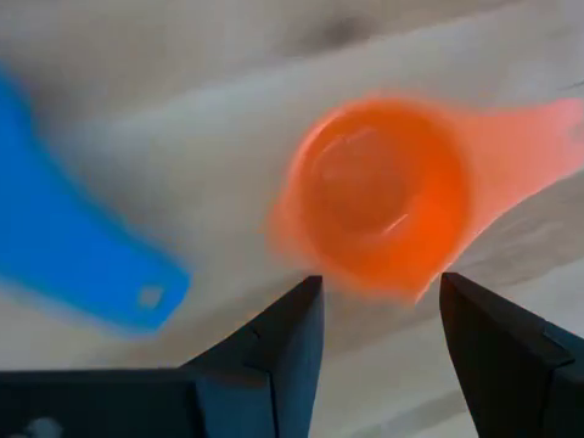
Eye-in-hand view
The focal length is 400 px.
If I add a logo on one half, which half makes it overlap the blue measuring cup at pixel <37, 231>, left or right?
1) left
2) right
1) left
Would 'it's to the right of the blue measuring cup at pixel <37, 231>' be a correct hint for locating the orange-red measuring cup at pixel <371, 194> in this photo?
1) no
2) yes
2) yes
